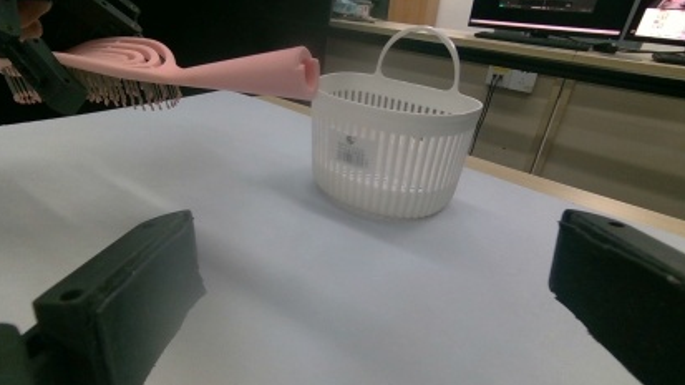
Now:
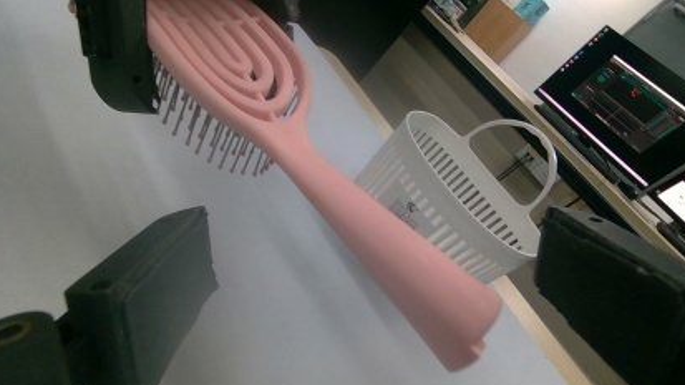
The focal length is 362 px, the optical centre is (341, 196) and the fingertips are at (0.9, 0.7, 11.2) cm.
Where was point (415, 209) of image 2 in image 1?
[354, 139]
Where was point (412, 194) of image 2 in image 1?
[344, 130]
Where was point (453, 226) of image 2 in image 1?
[388, 130]
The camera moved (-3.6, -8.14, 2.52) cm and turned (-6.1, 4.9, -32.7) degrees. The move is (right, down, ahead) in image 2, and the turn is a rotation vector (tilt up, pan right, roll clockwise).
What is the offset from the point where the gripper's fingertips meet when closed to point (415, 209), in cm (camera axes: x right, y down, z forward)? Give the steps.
Match in image 1: (354, 139)
Lens distortion: small
With the camera's turn undone = (354, 139) rotated by (6.1, -4.9, 32.7) degrees = (365, 109)
Shift in y = 109 − 209 = -100 px
Pixels from centre = 109 − 196 = -87 px
Depth = (focal length × move down − pixels from centre × move ahead) ÷ shift = (362 × (-8.14) − (-87) × 2.52) ÷ (-100) = (-2946.68 − (-219.24)) ÷ (-100) = -2727.44 ÷ (-100) = 27.3 cm
Right of the camera = (x − centre x) × depth ÷ focal length = (415 − 341) × 27.3 ÷ 362 = 5.6 cm
Down from the camera = (y − centre y) × depth ÷ focal length = (209 − 196) × 27.3 ÷ 362 = 1.0 cm
Offset = (right, down, depth) − fingertips = (5.6, 1.0, 27.3) − (0.9, 0.7, 11.2) = (4.7, 0.3, 16.1) cm
Between the fingers? no
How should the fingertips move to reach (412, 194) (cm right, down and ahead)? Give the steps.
Match in image 1: (344, 130)
Lens distortion: small
With the camera's turn undone = (344, 130) rotated by (6.1, -4.9, 32.7) degrees = (361, 95)
Shift in y = 95 − 194 = -99 px
Pixels from centre = 95 − 196 = -101 px
Depth = (focal length × move down − pixels from centre × move ahead) ÷ shift = (362 × (-8.14) − (-101) × 2.52) ÷ (-99) = (-2946.68 − (-254.52)) ÷ (-99) = -2692.16 ÷ (-99) = 27.2 cm
Right of the camera = (x − centre x) × depth ÷ focal length = (412 − 341) × 27.2 ÷ 362 = 5.3 cm
Down from the camera = (y − centre y) × depth ÷ focal length = (194 − 196) × 27.2 ÷ 362 = -0.2 cm
Offset = (right, down, depth) − fingertips = (5.3, -0.2, 27.2) − (0.9, 0.7, 11.2) = (4.4, -0.9, 16.0) cm
Between the fingers? no
